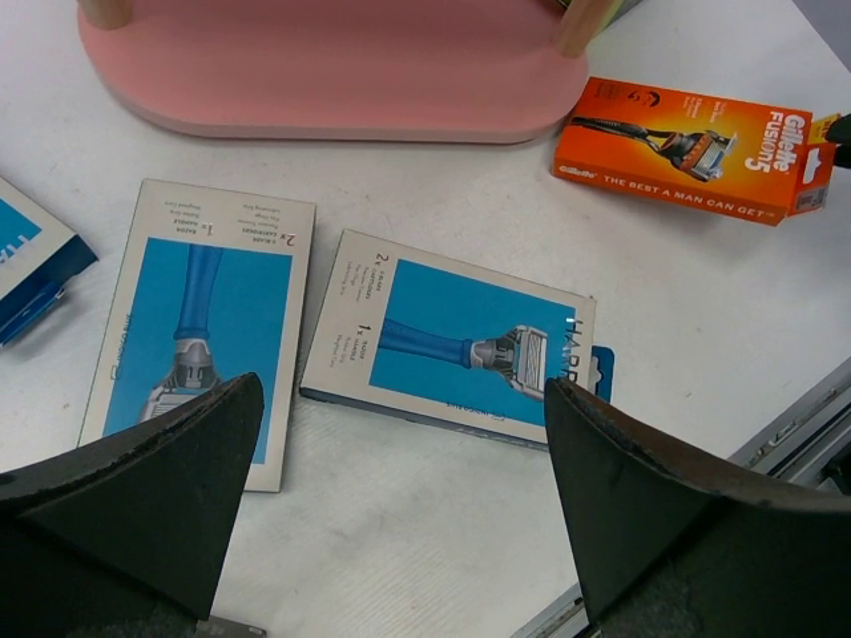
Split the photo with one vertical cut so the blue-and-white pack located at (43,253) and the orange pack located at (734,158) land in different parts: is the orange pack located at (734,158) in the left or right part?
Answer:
right
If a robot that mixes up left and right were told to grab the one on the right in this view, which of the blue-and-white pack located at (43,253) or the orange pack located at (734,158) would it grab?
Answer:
the blue-and-white pack
